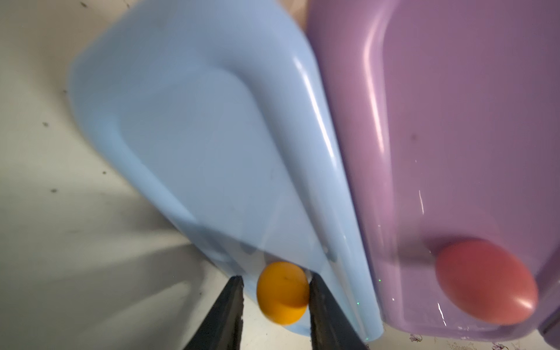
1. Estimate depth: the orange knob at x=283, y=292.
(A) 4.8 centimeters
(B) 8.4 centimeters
(B) 8.4 centimeters
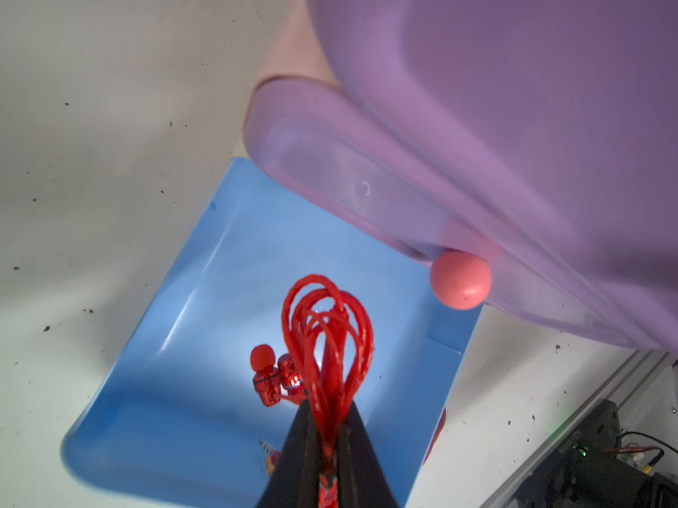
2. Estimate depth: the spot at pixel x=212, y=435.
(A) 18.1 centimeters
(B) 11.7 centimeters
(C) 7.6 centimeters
(A) 18.1 centimeters
